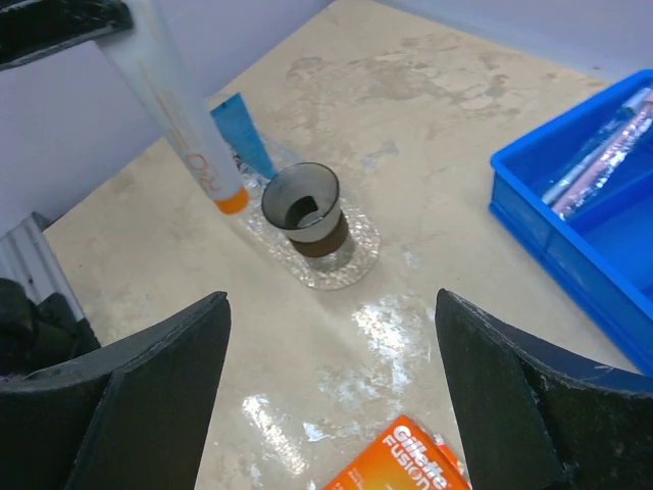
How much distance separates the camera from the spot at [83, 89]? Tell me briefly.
Seen from the camera, the spot at [83, 89] lies at a depth of 0.606 metres.
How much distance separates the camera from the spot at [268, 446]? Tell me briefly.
Seen from the camera, the spot at [268, 446] lies at a depth of 0.400 metres.
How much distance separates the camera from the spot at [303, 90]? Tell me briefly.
Seen from the camera, the spot at [303, 90] lies at a depth of 0.657 metres.
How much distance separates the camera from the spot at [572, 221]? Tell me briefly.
Seen from the camera, the spot at [572, 221] lies at a depth of 0.377 metres.
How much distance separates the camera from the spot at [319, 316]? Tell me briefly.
Seen from the camera, the spot at [319, 316] lies at a depth of 0.455 metres.
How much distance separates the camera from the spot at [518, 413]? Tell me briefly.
Seen from the camera, the spot at [518, 413] lies at a depth of 0.081 metres.
